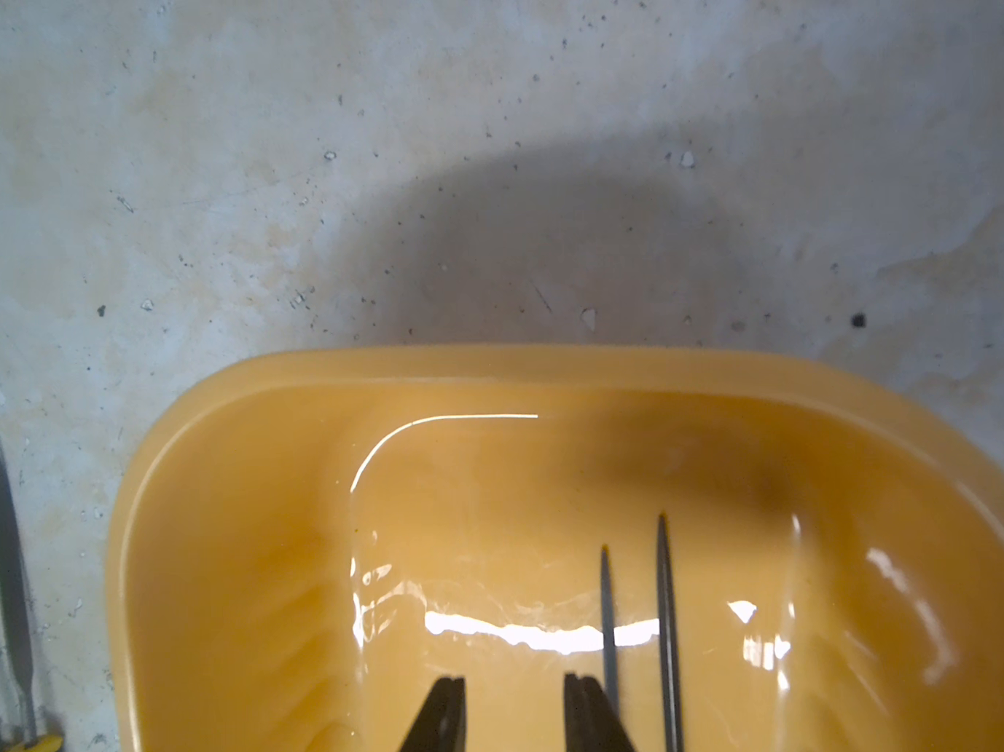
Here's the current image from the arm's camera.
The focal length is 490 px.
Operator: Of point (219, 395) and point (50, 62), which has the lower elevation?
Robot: Point (50, 62)
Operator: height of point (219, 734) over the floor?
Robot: Approximately 4.8 centimetres
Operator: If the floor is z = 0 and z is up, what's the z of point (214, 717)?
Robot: Approximately 4.9 centimetres
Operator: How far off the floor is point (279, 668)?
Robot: Approximately 2.7 centimetres
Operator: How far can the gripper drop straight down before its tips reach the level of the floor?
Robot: Approximately 5.6 centimetres
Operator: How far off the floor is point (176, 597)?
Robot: Approximately 5.7 centimetres
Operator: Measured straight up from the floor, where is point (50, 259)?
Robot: Approximately 0.0 centimetres
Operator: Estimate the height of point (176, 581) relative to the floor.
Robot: Approximately 5.7 centimetres
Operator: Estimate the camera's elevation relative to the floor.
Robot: Approximately 14.0 centimetres
